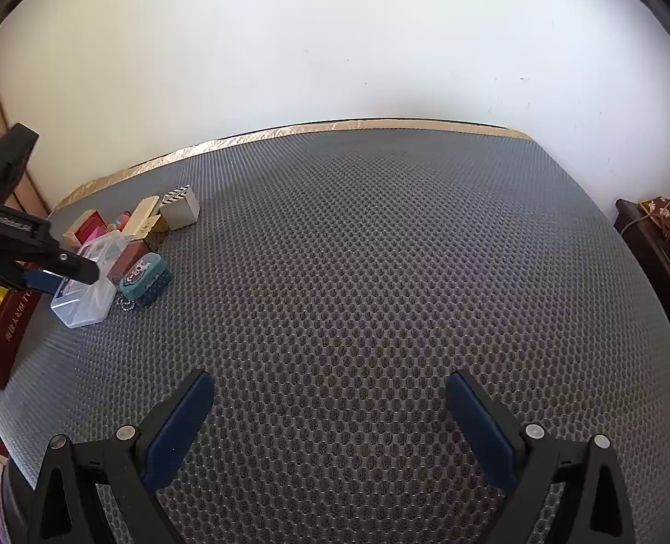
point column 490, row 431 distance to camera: 67mm
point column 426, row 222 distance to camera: 207mm
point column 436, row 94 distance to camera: 389mm
